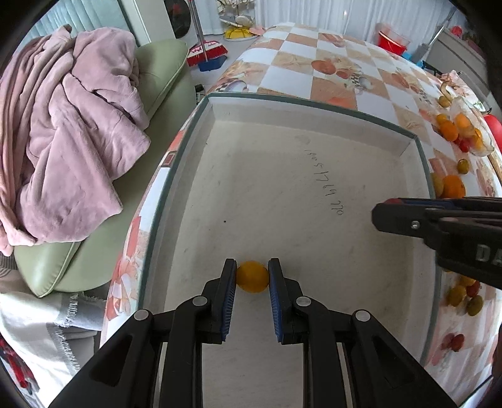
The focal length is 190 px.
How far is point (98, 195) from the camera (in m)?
0.321
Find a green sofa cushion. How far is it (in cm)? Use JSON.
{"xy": [157, 72], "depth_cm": 43.8}
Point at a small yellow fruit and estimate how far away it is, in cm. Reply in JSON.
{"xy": [253, 276], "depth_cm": 11.3}
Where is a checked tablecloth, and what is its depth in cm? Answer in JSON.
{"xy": [329, 82], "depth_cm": 21.1}
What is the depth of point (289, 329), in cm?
6.7
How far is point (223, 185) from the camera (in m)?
0.152
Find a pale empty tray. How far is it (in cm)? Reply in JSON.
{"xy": [307, 104], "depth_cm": 14.4}
